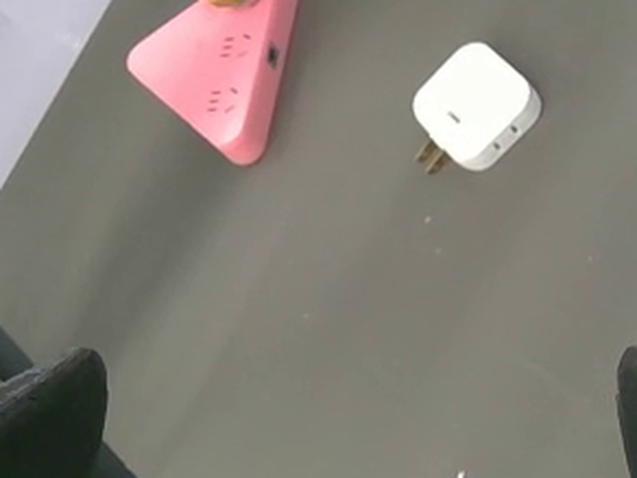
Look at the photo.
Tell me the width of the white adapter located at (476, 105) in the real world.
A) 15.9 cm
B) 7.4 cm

B) 7.4 cm

